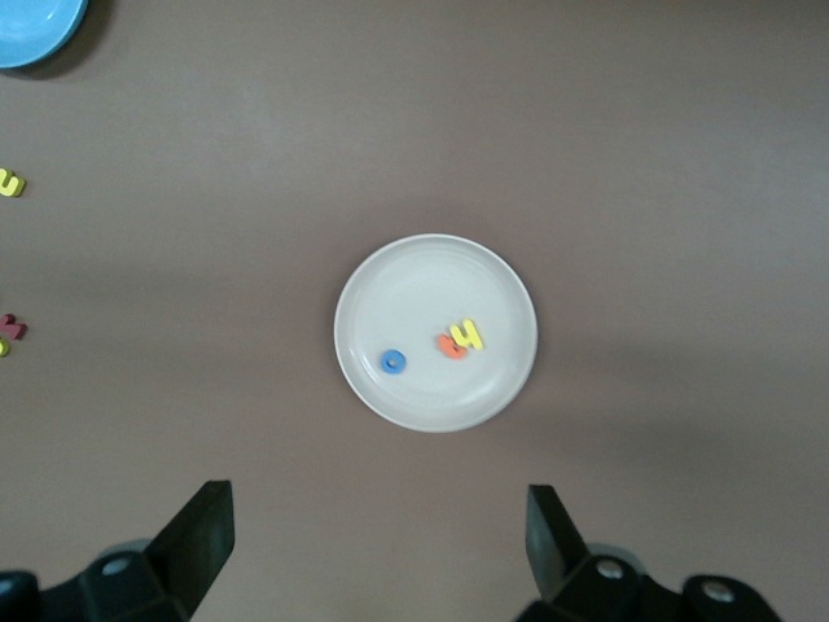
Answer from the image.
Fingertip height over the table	354 mm.
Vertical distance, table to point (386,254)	18 mm.
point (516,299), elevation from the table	15 mm.
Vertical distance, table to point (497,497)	0 mm.
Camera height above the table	502 mm.
